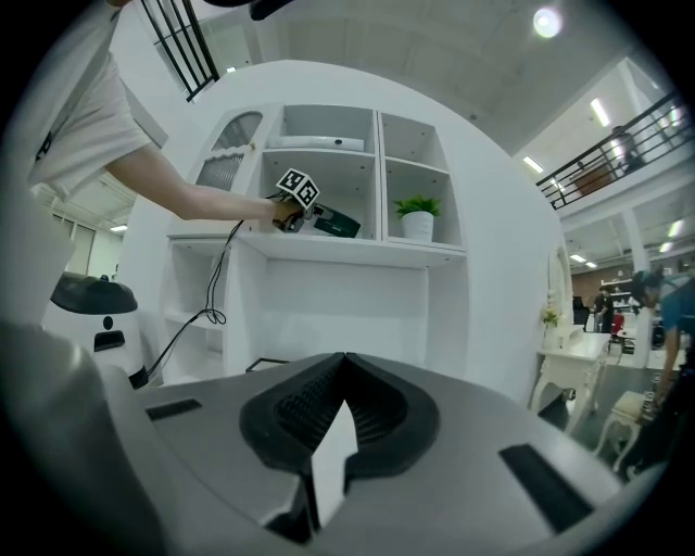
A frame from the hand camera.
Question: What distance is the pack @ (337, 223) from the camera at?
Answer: About 0.522m from the camera.

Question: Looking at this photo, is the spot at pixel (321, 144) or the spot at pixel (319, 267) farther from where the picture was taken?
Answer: The spot at pixel (319, 267).

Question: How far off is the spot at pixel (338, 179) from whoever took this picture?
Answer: It's 0.593m away.

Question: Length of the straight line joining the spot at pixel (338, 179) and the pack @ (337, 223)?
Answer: approx 0.219m

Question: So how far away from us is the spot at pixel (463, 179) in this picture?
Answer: About 0.772m.

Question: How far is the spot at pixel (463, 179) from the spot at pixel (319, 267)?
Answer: My estimate is 0.964m.

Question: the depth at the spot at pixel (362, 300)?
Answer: The spot at pixel (362, 300) sits about 0.637m away.

